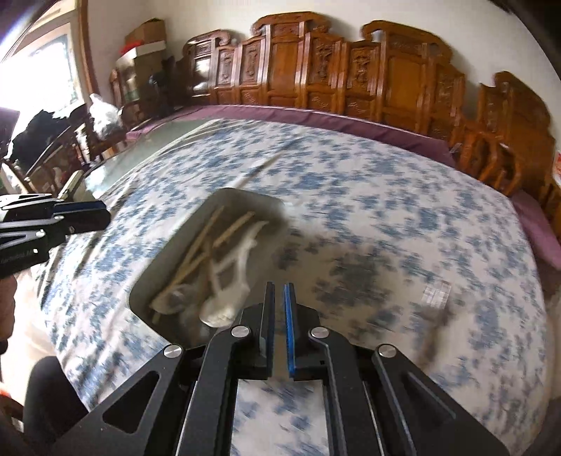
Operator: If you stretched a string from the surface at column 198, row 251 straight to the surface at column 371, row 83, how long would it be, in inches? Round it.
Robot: 47
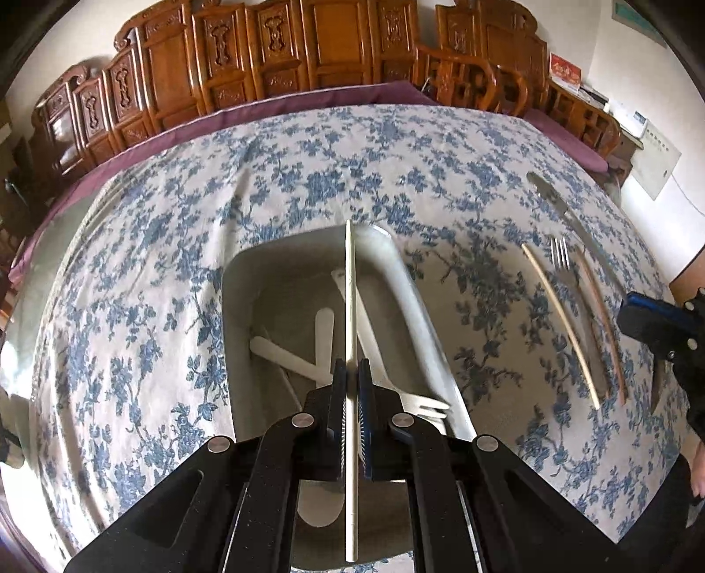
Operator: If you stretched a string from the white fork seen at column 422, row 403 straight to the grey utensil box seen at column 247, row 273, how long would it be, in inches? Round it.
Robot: 6
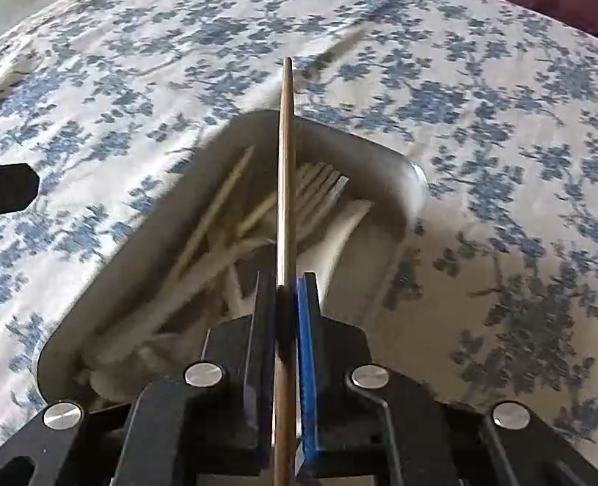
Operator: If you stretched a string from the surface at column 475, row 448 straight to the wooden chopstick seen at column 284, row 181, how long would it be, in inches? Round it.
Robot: 4
